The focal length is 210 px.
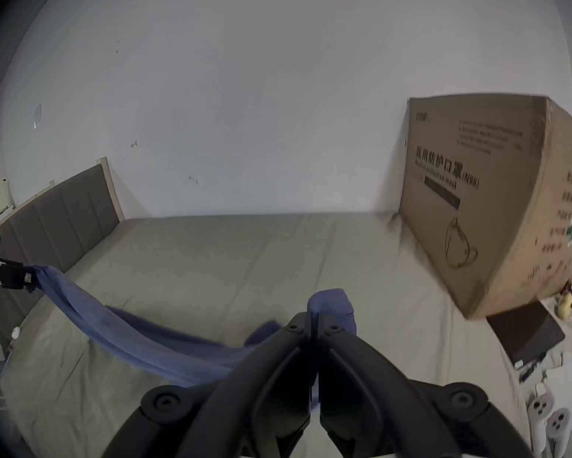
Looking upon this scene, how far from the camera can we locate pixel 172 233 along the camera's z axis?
0.822m

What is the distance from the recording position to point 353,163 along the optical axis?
77.8 centimetres

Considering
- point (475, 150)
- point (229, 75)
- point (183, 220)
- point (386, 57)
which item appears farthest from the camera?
point (183, 220)

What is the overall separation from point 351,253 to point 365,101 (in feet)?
1.845

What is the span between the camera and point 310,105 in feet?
2.267

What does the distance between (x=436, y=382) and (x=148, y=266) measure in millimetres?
835

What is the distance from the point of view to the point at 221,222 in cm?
86.7

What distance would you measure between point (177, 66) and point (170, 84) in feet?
0.283

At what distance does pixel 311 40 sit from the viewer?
562 millimetres

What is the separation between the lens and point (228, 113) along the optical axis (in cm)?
74.0

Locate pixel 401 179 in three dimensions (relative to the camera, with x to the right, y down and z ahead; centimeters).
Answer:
(48.1, -21.2, 77.7)

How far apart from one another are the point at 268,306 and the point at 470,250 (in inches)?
19.29

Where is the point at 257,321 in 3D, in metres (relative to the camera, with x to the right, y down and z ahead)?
(-0.065, 0.198, 0.423)

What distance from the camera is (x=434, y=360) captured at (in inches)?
10.97

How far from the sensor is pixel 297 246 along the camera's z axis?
2.188 ft

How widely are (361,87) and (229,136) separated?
0.543 meters

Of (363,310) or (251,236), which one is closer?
(363,310)

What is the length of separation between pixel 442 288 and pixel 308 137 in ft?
2.244

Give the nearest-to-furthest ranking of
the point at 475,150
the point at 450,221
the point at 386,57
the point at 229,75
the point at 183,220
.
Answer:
the point at 475,150 → the point at 450,221 → the point at 386,57 → the point at 229,75 → the point at 183,220

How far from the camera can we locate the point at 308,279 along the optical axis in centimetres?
52.9

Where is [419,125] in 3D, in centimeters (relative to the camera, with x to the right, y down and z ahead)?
(46.3, -37.3, 58.8)

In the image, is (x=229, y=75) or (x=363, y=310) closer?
(x=363, y=310)

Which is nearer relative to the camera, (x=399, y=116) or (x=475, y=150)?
(x=475, y=150)
